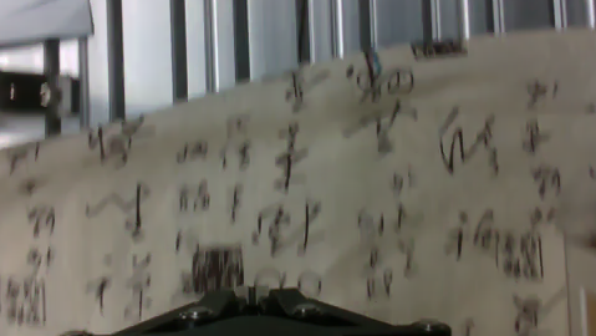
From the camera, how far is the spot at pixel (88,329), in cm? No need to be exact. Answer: 34 centimeters.
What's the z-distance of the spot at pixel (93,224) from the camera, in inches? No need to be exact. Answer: 14 inches.
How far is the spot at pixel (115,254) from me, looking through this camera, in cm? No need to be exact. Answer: 35 centimeters.
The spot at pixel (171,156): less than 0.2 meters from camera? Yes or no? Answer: No.
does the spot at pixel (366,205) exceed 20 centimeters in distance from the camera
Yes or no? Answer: Yes.
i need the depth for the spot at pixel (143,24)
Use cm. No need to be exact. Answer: 34 centimeters.
